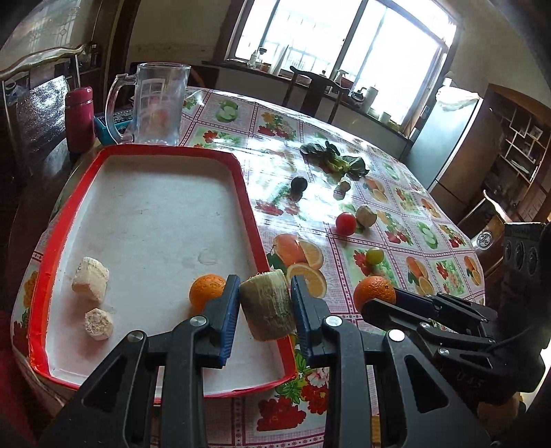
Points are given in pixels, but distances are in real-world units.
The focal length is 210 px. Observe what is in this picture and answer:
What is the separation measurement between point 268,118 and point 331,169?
197mm

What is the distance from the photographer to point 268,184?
335 mm

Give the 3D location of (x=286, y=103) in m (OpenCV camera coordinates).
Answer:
(0.153, -0.877, 1.340)

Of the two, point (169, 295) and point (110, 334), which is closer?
point (110, 334)

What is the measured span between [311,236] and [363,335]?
208 millimetres

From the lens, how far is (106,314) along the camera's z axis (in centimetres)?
11.6

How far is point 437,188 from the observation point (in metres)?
1.181

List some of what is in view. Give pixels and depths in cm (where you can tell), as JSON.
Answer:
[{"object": "green tomato", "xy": [374, 256], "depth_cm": 26.5}, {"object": "red tomato", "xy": [345, 223], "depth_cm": 28.9}, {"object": "dark fruit", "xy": [298, 184], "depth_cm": 33.1}, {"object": "red-rimmed tray", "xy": [172, 212], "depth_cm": 22.8}, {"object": "glass pitcher", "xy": [157, 103]}, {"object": "red flask", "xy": [80, 119]}]

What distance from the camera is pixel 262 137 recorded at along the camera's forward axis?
1.417ft

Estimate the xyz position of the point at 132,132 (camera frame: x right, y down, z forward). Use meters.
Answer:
(-0.199, -0.141, 0.252)

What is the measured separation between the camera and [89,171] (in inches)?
7.55

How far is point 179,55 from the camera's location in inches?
45.17

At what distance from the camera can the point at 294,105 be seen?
4.537 ft

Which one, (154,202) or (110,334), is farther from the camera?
(154,202)

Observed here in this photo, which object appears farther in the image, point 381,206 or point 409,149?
point 409,149

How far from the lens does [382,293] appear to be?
13.2 centimetres

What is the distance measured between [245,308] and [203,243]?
0.403 feet

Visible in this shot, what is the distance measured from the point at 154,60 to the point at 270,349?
1.949m
